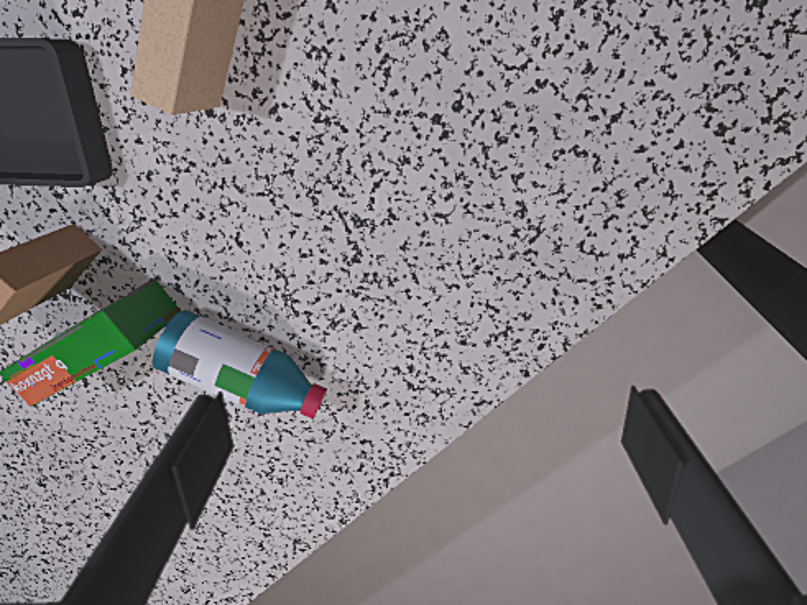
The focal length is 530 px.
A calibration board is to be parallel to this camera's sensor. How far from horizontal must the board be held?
26 deg

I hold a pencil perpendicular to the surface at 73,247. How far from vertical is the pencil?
90 deg

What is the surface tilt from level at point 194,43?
89 deg

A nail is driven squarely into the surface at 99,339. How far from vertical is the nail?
0 deg

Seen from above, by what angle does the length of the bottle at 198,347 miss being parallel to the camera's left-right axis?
23 deg

